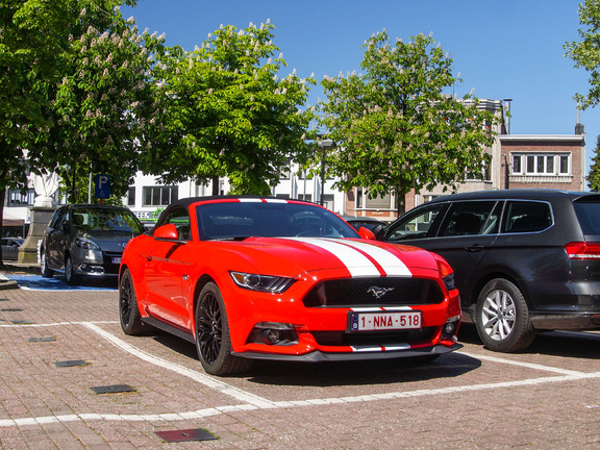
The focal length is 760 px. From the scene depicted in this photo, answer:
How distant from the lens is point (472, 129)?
3498 centimetres

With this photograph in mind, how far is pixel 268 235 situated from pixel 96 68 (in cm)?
1689

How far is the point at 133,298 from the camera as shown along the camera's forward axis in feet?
27.4

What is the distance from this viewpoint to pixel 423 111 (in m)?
34.4

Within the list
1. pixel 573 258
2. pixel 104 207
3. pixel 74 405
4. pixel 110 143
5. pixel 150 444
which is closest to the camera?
pixel 150 444

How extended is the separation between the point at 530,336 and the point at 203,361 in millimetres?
3384

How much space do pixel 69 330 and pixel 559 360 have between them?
18.0 ft

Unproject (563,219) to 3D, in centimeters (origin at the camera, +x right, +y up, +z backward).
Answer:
(257, 6, -740)

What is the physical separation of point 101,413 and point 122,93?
1921 cm

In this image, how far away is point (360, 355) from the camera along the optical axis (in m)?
5.64

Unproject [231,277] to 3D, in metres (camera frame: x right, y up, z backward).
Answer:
(-0.53, -0.41, -5.83)

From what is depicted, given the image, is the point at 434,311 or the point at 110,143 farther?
the point at 110,143

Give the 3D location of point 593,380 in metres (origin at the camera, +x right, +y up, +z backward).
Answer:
(2.41, -1.28, -6.22)

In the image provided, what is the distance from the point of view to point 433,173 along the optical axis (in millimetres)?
33446

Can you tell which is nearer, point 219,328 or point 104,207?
point 219,328

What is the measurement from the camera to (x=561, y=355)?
7801mm

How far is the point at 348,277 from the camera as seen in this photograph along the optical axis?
18.5 feet

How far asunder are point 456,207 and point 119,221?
1048cm

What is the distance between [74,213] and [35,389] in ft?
41.2

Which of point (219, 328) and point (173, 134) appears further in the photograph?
point (173, 134)

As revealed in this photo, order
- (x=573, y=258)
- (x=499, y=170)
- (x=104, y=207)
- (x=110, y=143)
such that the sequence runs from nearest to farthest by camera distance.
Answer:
1. (x=573, y=258)
2. (x=104, y=207)
3. (x=110, y=143)
4. (x=499, y=170)

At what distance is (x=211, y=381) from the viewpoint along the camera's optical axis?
19.3 ft

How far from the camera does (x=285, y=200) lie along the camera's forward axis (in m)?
7.65
